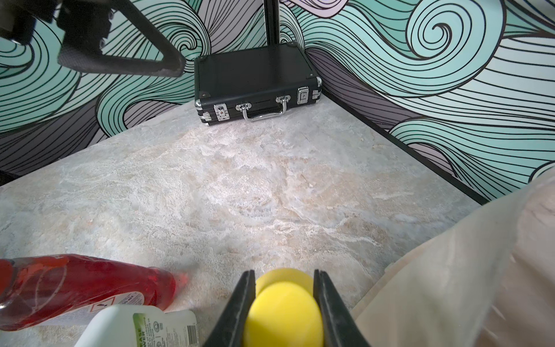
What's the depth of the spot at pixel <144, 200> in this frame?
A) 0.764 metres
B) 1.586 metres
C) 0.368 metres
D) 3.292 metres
C)
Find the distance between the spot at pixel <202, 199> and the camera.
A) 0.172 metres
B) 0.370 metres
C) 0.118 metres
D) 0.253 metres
B)
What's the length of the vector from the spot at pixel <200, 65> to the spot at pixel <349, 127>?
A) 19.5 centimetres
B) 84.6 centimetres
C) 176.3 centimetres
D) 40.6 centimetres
D)
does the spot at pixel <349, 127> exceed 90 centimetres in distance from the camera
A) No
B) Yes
A)
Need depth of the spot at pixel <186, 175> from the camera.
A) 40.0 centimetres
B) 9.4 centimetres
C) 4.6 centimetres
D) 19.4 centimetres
A)
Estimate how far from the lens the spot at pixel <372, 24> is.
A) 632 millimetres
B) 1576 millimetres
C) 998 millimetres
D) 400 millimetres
D)
